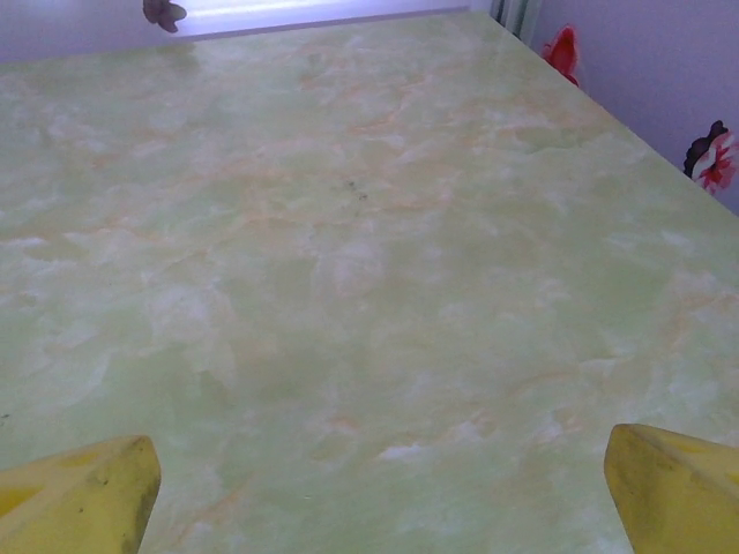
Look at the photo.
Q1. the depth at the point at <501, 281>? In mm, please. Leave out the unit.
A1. 204

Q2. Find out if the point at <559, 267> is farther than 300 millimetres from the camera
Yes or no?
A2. no

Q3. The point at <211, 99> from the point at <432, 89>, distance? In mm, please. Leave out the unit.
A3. 154

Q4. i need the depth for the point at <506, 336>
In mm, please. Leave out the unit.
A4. 185

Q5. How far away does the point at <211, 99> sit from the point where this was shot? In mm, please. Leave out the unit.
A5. 306

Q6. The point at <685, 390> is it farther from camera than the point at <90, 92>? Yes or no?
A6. no

